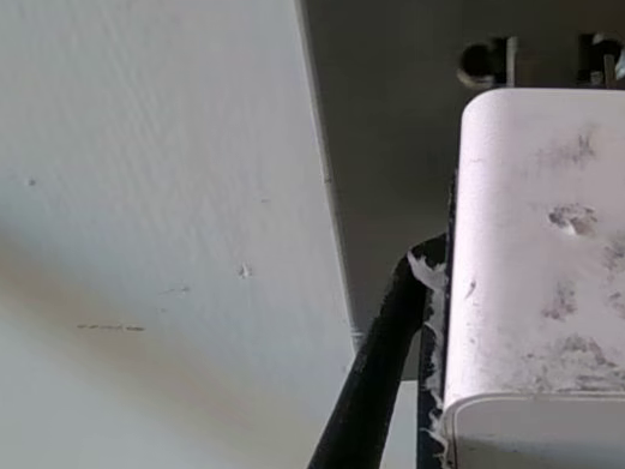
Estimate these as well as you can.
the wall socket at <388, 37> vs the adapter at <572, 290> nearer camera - The adapter
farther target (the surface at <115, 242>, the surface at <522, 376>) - The surface at <115, 242>
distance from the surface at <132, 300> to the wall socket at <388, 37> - 3.1 inches
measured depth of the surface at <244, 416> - 7.1 inches
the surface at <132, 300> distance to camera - 6.5 inches
